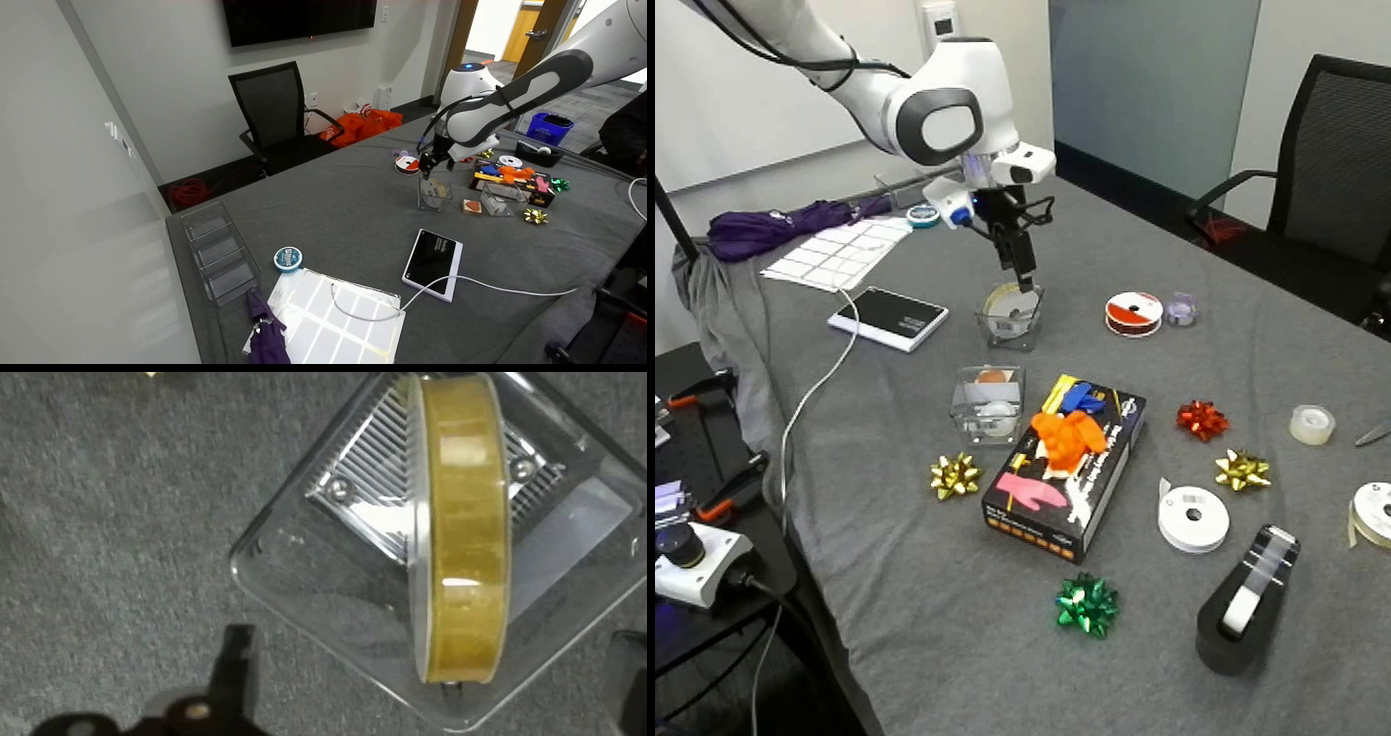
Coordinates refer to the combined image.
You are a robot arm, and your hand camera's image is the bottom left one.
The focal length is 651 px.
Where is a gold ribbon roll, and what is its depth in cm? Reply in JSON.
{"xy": [466, 526], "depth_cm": 15.8}
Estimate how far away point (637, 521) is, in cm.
25.0
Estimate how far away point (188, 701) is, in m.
0.120
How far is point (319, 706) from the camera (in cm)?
31.6
